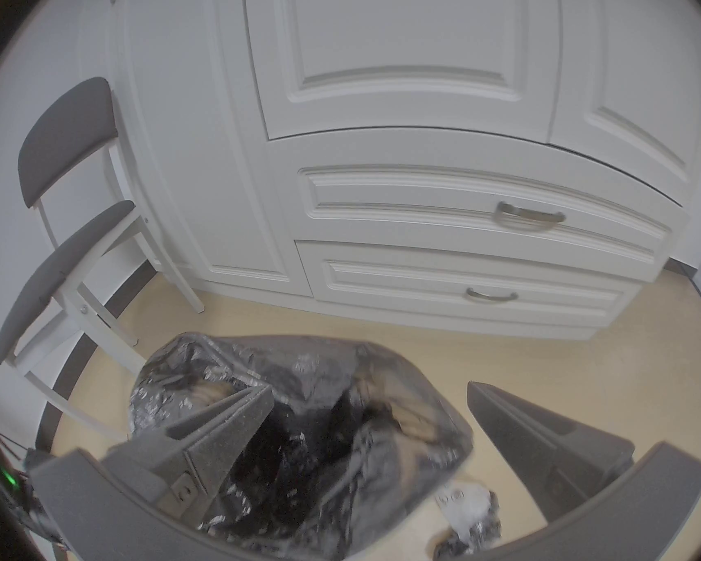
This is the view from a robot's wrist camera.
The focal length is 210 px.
<question>Can you measure the point at x=361, y=324 to the point at x=203, y=177 in millimetres? Tell me briefly.</question>
<answer>~506 millimetres</answer>
<question>closer one? the point at x=274, y=148 / the point at x=408, y=290
Answer in a sentence.</question>
<answer>The point at x=274, y=148 is closer.</answer>
<question>Which has more distance from the camera: the point at x=411, y=217 or the point at x=361, y=324? Answer in a sentence.</question>
<answer>The point at x=361, y=324 is more distant.</answer>
<question>In three-dimensional space, how far apart are the point at x=512, y=284 and the point at x=274, y=148 in millimetres? Tell me briefly.</question>
<answer>Roughly 482 millimetres in a straight line.</answer>
<question>Looking at this photo, what's the depth of the point at x=512, y=284 in millimetres? Answer in a sentence.</question>
<answer>The camera is 341 millimetres from the point at x=512, y=284.</answer>
<question>Taking depth into account, what's the distance between the point at x=408, y=290 and the point at x=344, y=215 in millimetres? Tell me briefly.</question>
<answer>About 206 millimetres apart.</answer>
